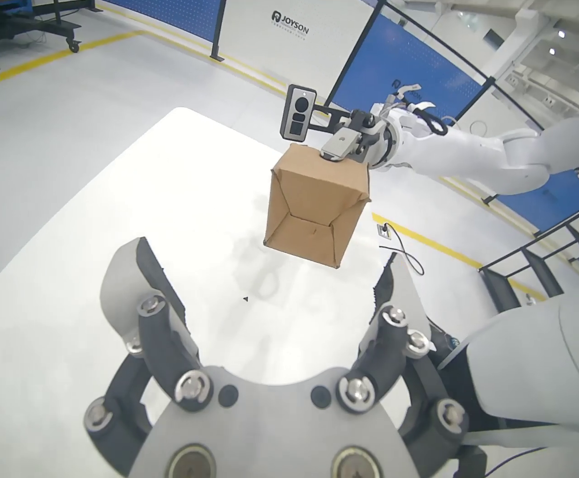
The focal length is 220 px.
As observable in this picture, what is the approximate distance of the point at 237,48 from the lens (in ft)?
7.842

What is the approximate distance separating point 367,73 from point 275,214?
3038 millimetres

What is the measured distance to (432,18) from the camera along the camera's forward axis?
2427 mm

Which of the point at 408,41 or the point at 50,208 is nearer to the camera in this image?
the point at 50,208

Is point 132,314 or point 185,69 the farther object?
point 185,69

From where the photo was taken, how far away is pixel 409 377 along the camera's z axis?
0.075 metres

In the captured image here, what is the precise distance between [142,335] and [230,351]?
0.771 ft

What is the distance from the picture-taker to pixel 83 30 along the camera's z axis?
5.686 feet

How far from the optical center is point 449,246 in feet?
6.864

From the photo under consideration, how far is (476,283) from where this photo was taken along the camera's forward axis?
1.905 m

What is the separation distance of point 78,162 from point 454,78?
3473mm

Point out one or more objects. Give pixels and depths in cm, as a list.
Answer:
- carton (316, 204): 18.0 cm

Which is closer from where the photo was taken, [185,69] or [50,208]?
[50,208]

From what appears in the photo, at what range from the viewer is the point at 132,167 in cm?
36.3

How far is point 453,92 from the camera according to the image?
244.9 centimetres

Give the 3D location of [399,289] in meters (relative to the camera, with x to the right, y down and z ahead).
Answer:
(0.048, 0.022, 0.096)

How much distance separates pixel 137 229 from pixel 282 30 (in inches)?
114.87

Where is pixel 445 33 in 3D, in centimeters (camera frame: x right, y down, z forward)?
(190.1, -249.6, 251.9)
